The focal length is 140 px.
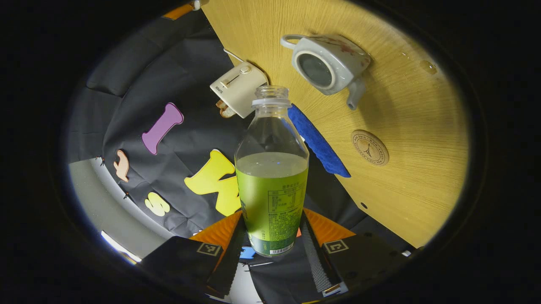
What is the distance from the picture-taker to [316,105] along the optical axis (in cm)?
34.8

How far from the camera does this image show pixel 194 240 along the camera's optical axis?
0.066m

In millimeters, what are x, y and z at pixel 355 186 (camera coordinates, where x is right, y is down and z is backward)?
(403, 178, -525)

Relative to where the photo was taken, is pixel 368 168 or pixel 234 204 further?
pixel 234 204

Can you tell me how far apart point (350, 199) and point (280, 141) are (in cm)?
78.6

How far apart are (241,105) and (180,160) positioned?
17.37 inches

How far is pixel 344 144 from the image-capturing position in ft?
1.249

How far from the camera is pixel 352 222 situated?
2.134ft

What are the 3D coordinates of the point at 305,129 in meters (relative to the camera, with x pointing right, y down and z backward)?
(0.142, -0.109, -0.513)

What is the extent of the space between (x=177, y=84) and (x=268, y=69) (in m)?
0.479

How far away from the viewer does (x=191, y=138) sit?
52.8 centimetres

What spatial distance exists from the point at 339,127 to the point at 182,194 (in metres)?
0.796

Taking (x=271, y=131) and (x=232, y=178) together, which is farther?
(x=232, y=178)

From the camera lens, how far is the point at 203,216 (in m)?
0.619

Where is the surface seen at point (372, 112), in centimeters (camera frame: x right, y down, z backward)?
(19.4, -9.0, -18.8)

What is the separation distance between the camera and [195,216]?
618 mm

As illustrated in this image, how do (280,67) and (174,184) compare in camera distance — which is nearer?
(280,67)

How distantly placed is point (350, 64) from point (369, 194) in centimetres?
60.5

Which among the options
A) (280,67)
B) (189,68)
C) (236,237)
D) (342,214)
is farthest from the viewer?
(342,214)

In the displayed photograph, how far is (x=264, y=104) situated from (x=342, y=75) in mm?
87

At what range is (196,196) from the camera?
1.929ft

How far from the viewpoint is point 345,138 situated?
350mm

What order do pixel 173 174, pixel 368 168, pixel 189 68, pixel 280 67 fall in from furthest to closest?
pixel 173 174, pixel 189 68, pixel 368 168, pixel 280 67
